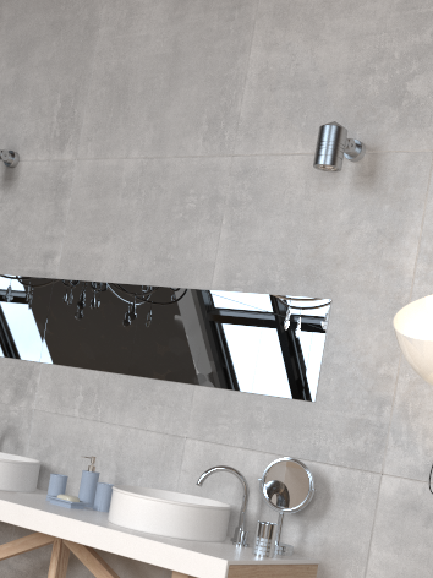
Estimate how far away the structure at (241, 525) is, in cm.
394.6
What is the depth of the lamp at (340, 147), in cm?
386.2
